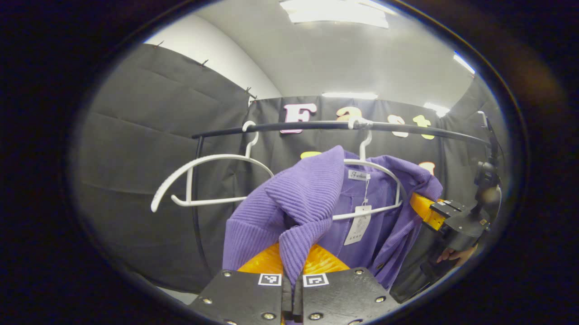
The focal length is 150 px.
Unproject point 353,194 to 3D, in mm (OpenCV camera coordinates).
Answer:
(112, 61, 230)

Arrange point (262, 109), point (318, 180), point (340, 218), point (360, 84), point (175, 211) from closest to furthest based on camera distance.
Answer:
point (318, 180) < point (340, 218) < point (175, 211) < point (262, 109) < point (360, 84)

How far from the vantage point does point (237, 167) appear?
1.10 m

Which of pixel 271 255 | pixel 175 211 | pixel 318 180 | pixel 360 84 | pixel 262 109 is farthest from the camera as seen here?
pixel 360 84

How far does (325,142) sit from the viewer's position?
3.273 feet

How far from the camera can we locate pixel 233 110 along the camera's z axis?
3.582 feet

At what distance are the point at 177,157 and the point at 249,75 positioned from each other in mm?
1496

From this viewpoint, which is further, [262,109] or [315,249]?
[262,109]

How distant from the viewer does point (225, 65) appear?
108.9 cm

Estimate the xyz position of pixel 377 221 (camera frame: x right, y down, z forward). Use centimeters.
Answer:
(17.9, 13.3, 23.2)

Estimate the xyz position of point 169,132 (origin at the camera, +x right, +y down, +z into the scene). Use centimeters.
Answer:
(-71.3, -21.5, 62.2)

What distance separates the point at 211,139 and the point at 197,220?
71.6 centimetres

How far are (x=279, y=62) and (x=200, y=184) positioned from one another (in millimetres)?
2155

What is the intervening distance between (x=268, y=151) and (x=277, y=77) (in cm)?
189.3

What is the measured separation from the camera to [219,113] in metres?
0.96

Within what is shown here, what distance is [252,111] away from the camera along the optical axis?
1.24 m

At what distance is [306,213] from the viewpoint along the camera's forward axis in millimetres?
110

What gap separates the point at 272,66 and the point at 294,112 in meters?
1.47

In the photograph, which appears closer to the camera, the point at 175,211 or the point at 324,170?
the point at 324,170

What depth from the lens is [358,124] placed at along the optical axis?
0.24 meters

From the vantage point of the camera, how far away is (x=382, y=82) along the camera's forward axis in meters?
1.69

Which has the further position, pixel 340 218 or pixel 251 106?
pixel 251 106

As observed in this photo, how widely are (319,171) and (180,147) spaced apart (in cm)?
89.8
